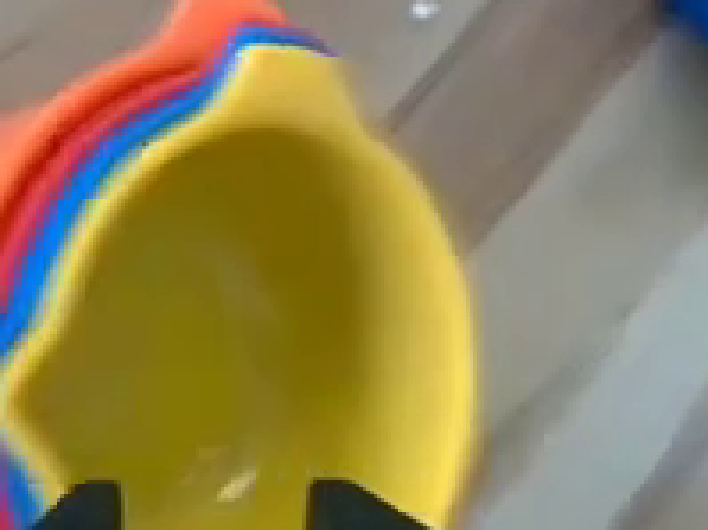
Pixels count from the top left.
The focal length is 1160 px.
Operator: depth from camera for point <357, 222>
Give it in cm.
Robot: 16.3 centimetres
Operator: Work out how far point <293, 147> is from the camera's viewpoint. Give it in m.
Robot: 0.151 metres
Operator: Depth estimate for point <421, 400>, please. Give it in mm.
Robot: 170 millimetres
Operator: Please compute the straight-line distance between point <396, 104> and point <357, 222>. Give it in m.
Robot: 0.095 metres
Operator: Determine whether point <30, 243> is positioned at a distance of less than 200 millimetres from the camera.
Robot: Yep
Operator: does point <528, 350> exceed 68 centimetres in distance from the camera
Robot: Nope
